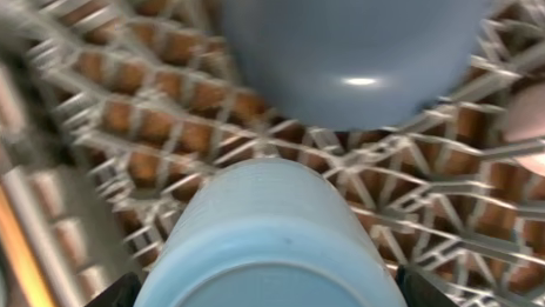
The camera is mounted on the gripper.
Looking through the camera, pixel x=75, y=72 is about 0.344 m away.
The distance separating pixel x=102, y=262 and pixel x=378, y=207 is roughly 0.226 m.
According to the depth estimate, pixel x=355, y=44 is 0.242 m from the camera.
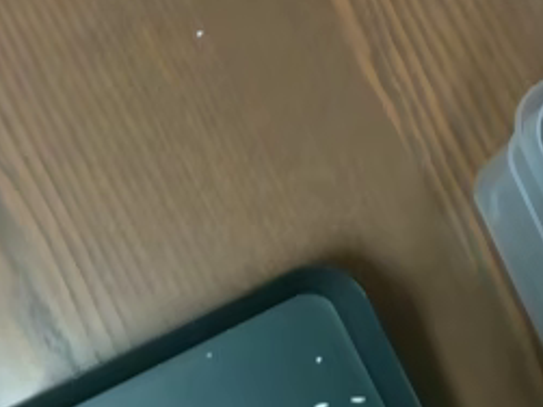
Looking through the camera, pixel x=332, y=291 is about 0.341 m away.
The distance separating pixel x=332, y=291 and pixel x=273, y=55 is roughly 0.125 m.
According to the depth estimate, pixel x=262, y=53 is 0.372 m from the camera.
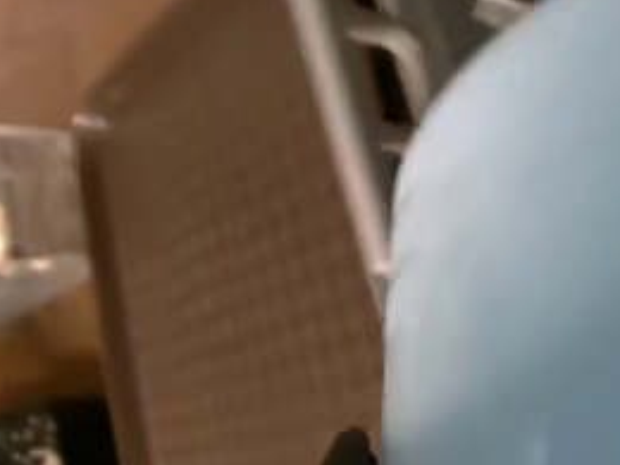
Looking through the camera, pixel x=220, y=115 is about 0.443 m away.
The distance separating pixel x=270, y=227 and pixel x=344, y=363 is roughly 0.085 m.
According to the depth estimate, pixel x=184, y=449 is 0.490 m from the camera.
